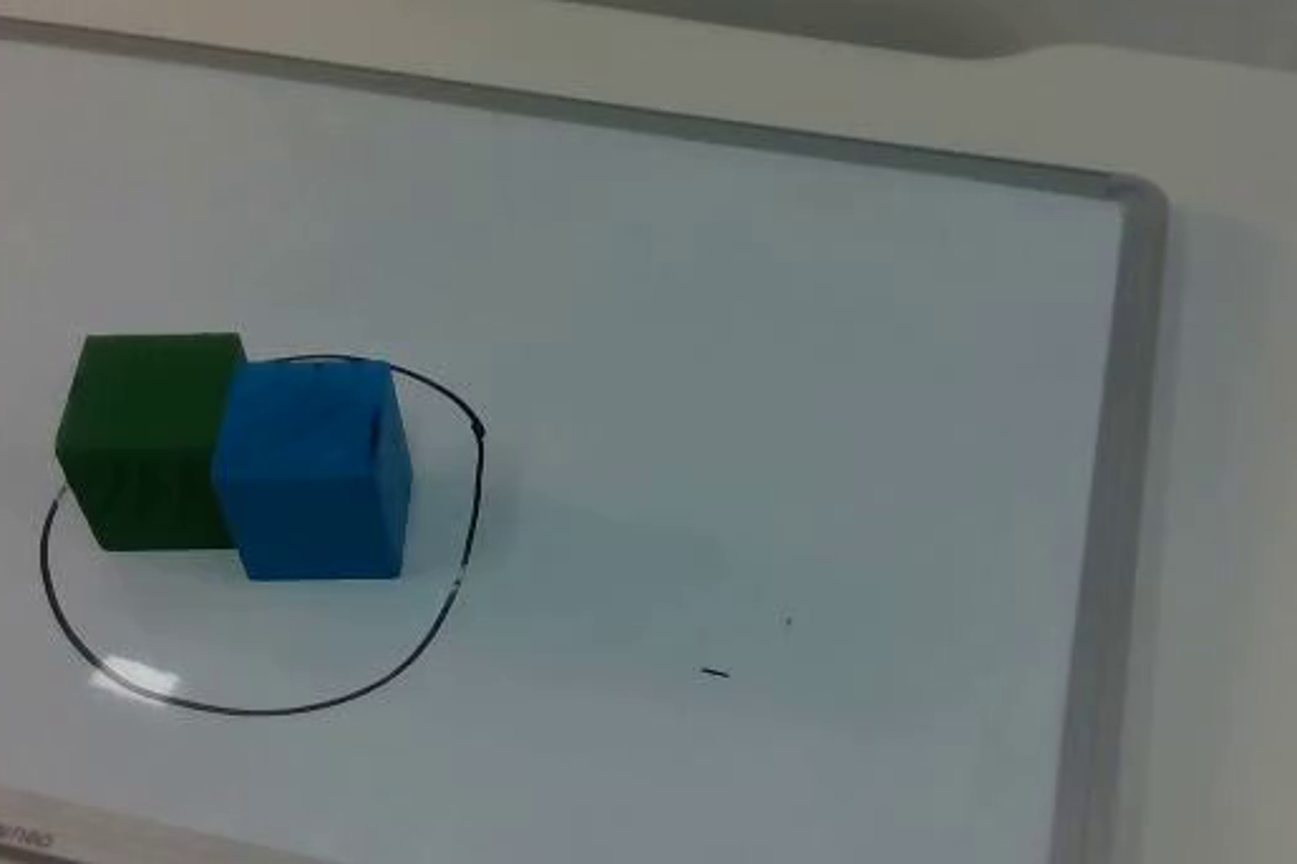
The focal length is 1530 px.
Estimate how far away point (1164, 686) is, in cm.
45.8
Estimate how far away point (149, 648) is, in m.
0.468
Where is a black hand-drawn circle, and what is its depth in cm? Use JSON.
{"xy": [477, 424], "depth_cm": 53.0}
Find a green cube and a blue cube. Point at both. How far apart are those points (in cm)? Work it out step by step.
Green cube: pixel (144, 404), depth ≈ 46.3 cm
Blue cube: pixel (313, 462), depth ≈ 44.5 cm
Offset in the image plane ≈ 5.7 cm
Depth offset = 46.3 − 44.5 = 1.8 cm
Total distance = √(offset in the image plane² + depth offset²) = √(5.7² + 1.8²) = 6.0 cm
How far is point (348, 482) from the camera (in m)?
0.445
